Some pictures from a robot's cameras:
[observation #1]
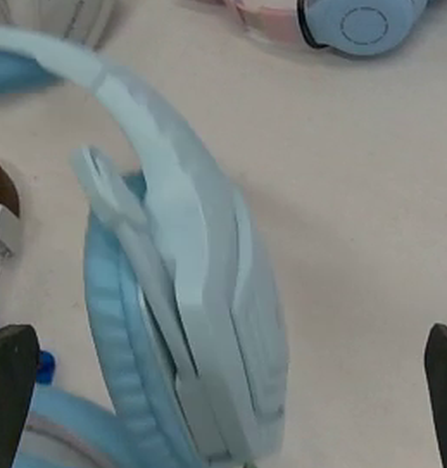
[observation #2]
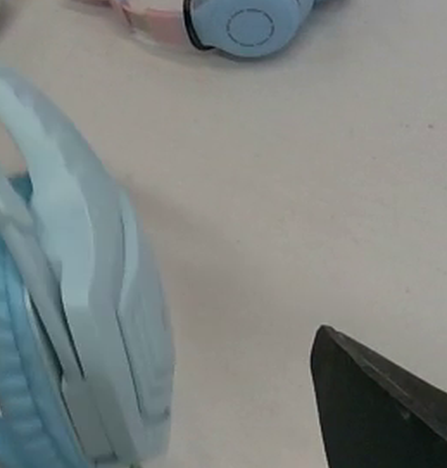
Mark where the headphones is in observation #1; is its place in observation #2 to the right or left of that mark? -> left
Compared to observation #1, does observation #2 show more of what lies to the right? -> yes
